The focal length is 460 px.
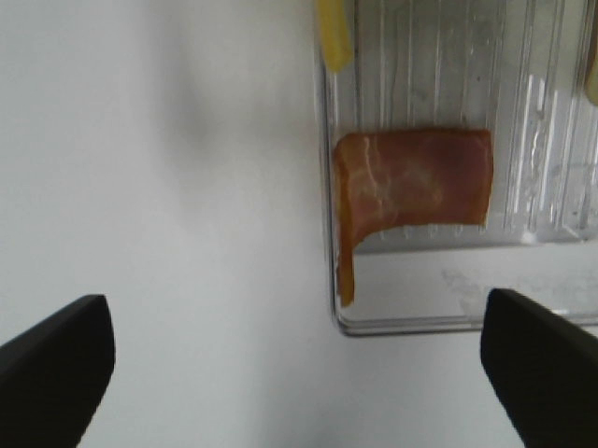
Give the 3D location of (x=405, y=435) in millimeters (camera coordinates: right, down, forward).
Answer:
(58, 126, 251)

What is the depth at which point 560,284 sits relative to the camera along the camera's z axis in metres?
0.220

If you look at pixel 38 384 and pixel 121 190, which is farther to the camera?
pixel 121 190

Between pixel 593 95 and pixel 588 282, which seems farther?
pixel 588 282

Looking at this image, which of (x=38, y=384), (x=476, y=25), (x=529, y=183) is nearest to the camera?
(x=38, y=384)

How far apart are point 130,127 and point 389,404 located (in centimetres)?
18.9

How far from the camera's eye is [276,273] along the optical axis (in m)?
0.220

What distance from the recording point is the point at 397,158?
19.5cm

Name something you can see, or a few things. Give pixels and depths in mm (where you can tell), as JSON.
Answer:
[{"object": "bacon", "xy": [411, 185], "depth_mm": 200}, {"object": "cheese", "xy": [334, 33]}]

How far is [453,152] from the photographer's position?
192 mm

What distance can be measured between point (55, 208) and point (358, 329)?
0.153 metres

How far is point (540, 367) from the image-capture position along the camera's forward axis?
0.097 meters

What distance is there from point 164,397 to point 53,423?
16.3cm

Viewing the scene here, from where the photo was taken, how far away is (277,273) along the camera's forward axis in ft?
0.722

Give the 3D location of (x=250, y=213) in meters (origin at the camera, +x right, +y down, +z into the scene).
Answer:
(-0.021, 0.005, 0.210)

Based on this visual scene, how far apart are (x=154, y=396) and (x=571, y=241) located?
0.720ft

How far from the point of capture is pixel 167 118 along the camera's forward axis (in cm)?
19.5

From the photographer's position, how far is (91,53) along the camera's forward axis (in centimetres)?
18.6
